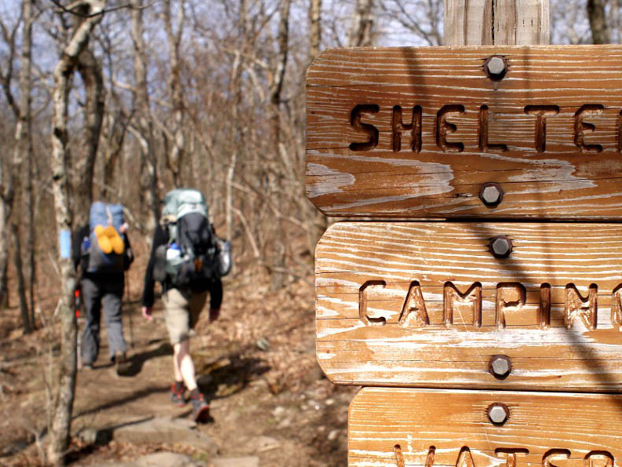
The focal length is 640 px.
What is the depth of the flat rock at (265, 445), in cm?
603.5
